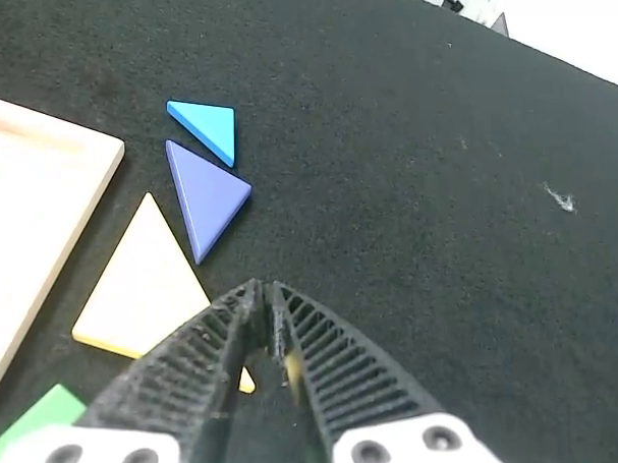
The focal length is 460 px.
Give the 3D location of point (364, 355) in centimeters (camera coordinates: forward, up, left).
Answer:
(9.9, -2.6, -1.2)

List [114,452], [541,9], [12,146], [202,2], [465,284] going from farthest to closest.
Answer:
1. [541,9]
2. [202,2]
3. [465,284]
4. [12,146]
5. [114,452]

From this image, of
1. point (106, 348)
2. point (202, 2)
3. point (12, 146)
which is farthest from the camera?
point (202, 2)

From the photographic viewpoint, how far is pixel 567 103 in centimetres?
33.9

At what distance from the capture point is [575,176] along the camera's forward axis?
29.8 centimetres

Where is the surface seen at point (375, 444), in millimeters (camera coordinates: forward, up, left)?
(77, -35, -11)

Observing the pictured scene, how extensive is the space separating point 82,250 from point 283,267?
3.26 inches

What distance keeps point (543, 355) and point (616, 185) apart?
0.150 m

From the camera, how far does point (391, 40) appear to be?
0.320m

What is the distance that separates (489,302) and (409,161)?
0.088 metres

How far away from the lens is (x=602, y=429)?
212mm

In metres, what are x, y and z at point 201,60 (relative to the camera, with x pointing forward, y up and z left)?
(0.258, 0.097, 0.061)

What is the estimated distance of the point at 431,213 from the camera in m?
0.249

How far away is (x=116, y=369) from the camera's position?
167 millimetres

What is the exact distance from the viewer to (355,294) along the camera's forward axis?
0.210 meters

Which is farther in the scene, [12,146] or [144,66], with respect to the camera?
[144,66]

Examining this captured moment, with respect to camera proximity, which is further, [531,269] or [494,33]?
[494,33]

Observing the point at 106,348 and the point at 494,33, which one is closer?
the point at 106,348

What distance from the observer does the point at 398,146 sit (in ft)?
0.879

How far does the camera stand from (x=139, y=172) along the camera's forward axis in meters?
0.211

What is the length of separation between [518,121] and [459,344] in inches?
6.86

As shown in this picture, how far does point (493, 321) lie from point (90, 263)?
18.2 cm

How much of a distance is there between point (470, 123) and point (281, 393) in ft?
0.688
